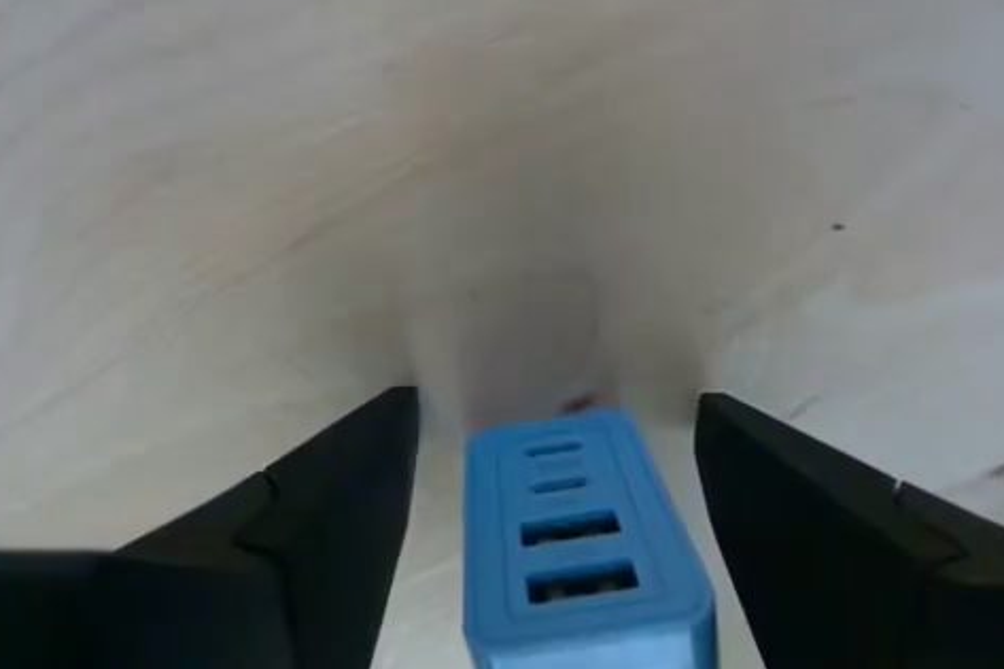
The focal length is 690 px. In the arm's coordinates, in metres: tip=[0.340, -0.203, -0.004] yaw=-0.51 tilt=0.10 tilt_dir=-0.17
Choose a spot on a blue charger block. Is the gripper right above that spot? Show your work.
Blue charger block: pixel (591, 599)
Spot straight below the gripper: (553, 420)
Error right in the image ≈ -0.004 m
Error up in the image ≈ 0.003 m
Image right, in the arm's axes = (cos(yaw), sin(yaw)) = (cos(-0.51), sin(-0.51)) = (0.873, -0.488)
Image up, in the arm's axes = (-sin(yaw), cos(yaw)) = (0.488, 0.873)
Move = error right · image right + error up · image up = -0.004 · (0.873, -0.488) + 0.003 · (0.488, 0.873) = (-0.002, 0.005) m
New position = tip + move = (0.340, -0.203) + (-0.002, 0.005) = (0.338, -0.198) m
Distance to move = √((-0.002)² + 0.005²) = 0.005 m
Lined up (within 0.02 m)? 0.005 < 0.02, so yes
